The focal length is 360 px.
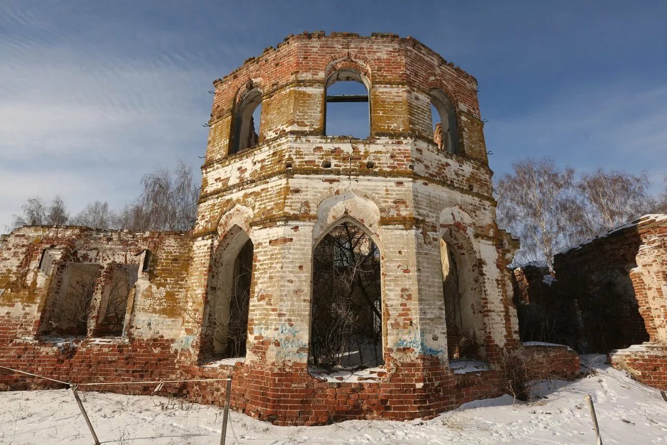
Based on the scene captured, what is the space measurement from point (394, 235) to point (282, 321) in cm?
245

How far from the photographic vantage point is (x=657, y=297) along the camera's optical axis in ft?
25.7

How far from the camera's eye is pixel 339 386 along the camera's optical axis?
5.67 m

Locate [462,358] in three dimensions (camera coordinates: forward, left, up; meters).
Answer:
(7.43, -2.67, -2.82)

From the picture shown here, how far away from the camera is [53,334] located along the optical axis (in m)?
8.20

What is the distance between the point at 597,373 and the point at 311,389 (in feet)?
20.3

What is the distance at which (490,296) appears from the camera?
730cm

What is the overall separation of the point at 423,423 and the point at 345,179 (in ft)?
14.0

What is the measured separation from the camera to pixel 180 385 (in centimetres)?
695

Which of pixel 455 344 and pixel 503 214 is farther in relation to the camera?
pixel 503 214

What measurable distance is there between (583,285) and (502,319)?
4.64 meters

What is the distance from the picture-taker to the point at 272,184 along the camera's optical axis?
7078 millimetres

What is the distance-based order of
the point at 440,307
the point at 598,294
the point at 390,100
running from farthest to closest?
the point at 598,294 → the point at 390,100 → the point at 440,307

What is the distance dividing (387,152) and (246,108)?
4.21 metres

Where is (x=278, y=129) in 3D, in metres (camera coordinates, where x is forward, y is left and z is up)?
(7.59, 1.16, 1.97)

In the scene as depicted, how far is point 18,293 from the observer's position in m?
7.78

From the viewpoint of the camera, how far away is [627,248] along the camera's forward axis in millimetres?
9008

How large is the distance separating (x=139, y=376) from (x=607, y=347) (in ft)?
37.3

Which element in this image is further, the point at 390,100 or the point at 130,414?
the point at 390,100

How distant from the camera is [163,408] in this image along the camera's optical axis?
242 inches

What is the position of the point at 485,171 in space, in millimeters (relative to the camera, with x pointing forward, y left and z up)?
(8430, -3568, 1206)

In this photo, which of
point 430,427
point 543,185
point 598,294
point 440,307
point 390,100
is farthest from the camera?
point 543,185

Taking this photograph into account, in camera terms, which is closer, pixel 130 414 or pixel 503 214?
pixel 130 414
